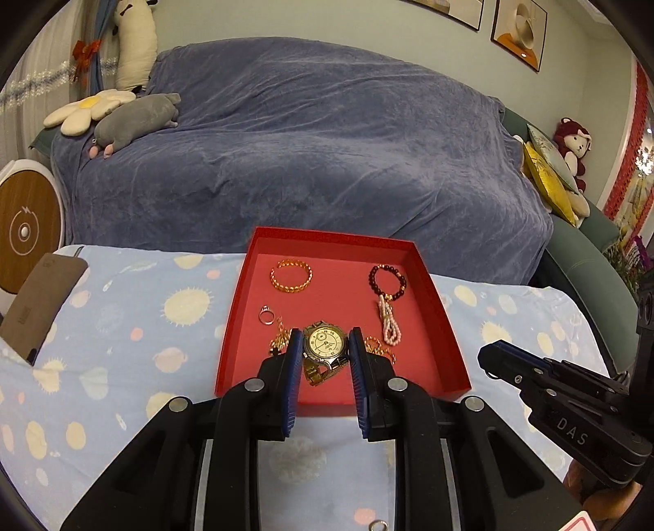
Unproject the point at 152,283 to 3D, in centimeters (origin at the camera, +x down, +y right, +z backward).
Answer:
(1.2, -24.4, -29.1)

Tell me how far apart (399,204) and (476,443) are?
772mm

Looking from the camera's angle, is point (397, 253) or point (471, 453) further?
point (397, 253)

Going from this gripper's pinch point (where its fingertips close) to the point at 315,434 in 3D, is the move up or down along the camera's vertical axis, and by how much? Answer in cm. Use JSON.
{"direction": "down", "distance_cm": 11.6}

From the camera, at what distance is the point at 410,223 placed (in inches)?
30.74

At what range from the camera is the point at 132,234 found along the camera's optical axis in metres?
0.711

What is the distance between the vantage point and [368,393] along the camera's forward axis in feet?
0.249

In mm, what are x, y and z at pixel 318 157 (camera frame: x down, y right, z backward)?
(-360, -31, -721)

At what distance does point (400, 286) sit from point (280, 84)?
1013 millimetres

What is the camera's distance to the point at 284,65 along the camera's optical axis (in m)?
0.839

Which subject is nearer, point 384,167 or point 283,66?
point 384,167

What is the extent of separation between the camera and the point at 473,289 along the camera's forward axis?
15.75 inches

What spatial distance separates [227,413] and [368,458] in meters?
0.197

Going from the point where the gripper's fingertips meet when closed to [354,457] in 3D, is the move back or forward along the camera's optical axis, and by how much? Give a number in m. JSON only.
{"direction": "forward", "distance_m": 0.061}

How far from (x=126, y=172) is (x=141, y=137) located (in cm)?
24.1

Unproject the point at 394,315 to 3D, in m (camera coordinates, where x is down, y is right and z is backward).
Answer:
(0.054, 0.088, -0.326)

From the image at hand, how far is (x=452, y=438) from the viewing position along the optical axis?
6.1cm

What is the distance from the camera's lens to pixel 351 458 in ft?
0.626

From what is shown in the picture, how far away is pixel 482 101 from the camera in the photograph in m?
1.034

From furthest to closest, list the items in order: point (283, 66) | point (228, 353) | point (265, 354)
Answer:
point (283, 66), point (265, 354), point (228, 353)

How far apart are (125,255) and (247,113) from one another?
87.6 cm

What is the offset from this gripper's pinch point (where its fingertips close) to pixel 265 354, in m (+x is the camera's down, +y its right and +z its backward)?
(0.052, -0.068, -0.129)

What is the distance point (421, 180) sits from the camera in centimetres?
76.7

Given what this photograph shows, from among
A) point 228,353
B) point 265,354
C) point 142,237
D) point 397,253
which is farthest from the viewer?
point 142,237

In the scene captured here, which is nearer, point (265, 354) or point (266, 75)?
point (265, 354)

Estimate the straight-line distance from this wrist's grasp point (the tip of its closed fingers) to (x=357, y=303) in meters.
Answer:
0.208

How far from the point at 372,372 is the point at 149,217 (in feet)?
2.953
